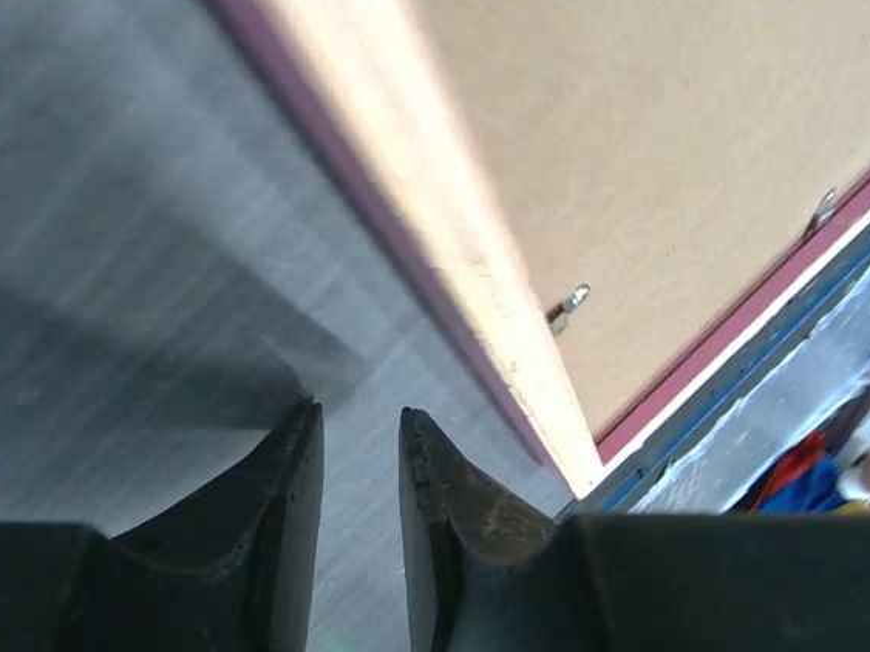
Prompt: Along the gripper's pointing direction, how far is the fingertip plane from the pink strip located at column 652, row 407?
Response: 7.2 cm

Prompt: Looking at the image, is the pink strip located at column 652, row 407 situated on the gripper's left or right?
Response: Right

